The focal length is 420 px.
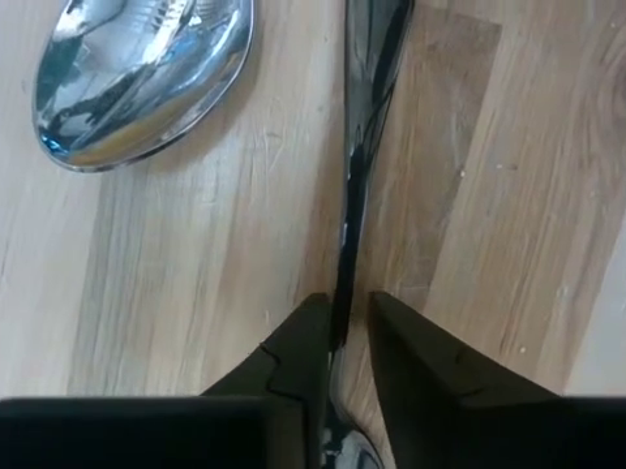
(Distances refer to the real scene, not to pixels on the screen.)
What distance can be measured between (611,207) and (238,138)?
0.089 m

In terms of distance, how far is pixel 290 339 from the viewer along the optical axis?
0.077 m

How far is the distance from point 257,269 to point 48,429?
0.068 metres

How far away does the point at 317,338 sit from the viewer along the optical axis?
0.078 meters

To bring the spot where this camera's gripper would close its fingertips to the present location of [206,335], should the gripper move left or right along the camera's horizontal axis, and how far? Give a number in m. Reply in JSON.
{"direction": "left", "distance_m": 0.037}

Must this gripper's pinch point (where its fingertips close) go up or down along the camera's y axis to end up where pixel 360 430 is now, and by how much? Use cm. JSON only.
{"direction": "down", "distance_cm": 3.0}

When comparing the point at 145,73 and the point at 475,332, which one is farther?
the point at 475,332

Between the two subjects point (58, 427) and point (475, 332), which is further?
point (475, 332)

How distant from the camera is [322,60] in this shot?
9.4 cm

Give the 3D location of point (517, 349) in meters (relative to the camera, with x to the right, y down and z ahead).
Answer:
(0.051, 0.029, 0.105)

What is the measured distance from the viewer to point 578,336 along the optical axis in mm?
104

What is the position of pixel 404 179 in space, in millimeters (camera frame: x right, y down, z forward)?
(21, -13, 98)

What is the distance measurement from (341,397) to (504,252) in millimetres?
54

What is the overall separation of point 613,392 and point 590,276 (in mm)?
32

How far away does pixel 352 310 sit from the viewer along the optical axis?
0.103 m

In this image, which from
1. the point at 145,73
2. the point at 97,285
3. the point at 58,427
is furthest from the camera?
the point at 97,285

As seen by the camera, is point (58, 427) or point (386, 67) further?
point (386, 67)

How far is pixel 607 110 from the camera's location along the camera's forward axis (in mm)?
96

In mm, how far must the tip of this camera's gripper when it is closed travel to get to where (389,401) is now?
28

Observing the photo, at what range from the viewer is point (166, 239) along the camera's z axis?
0.100m

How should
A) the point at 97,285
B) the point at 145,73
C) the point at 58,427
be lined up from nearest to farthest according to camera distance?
the point at 58,427, the point at 145,73, the point at 97,285

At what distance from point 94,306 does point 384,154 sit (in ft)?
0.257

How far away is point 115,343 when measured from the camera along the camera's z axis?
104mm

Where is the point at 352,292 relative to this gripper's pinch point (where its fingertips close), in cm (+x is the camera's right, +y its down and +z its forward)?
(-0.1, -0.6, -0.7)

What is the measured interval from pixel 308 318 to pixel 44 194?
2.68 inches

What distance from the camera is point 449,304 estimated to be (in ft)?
0.337

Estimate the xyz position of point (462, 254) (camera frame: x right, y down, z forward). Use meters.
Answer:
(0.036, 0.005, 0.101)
